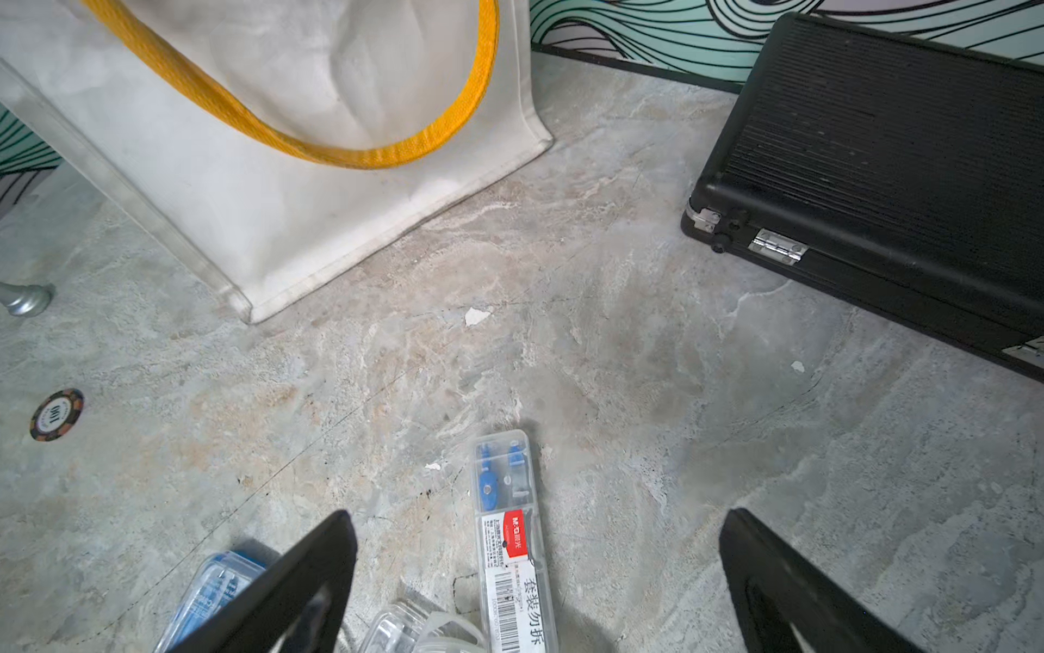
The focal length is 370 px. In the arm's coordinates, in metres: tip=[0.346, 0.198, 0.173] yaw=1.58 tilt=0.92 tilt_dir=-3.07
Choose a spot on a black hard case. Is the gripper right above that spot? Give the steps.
Black hard case: at (878, 153)
Spot straight below the gripper: (551, 521)
Gap right in the picture ≈ 0.237 m
Gap up in the picture ≈ 0.220 m
Picture right, in the arm's axes = (cos(yaw), sin(yaw)) = (cos(1.58), sin(1.58)) = (-0.009, 1.000)
Picture up, in the arm's axes = (-sin(yaw), cos(yaw)) = (-1.000, -0.009)
Move = gap right × picture right + gap up × picture up = 0.237 × (-0.009, 1.000) + 0.220 × (-1.000, -0.009) = (-0.222, 0.235) m
Target = tip + move = (0.346, 0.198) + (-0.222, 0.235) = (0.124, 0.433) m
Length of the move = √((-0.222)² + 0.235²) = 0.323 m
Lined up (within 0.02 m)? 0.323 ≥ 0.02, so no
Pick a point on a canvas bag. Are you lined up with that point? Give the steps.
Canvas bag: at (346, 73)
Spot straight below the gripper: (551, 521)
Gap right in the picture ≈ -0.121 m
Gap up in the picture ≈ 0.235 m
Picture right, in the arm's axes = (cos(yaw), sin(yaw)) = (cos(1.58), sin(1.58)) = (-0.009, 1.000)
Picture up, in the arm's axes = (-sin(yaw), cos(yaw)) = (-1.000, -0.009)
Move = gap right × picture right + gap up × picture up = -0.121 × (-0.009, 1.000) + 0.235 × (-1.000, -0.009) = (-0.234, -0.123) m
Target = tip + move = (0.346, 0.198) + (-0.234, -0.123) = (0.112, 0.075) m
Length of the move = √((-0.234)² + (-0.123)²) = 0.264 m
Lined up (within 0.02 m)? 0.264 ≥ 0.02, so no
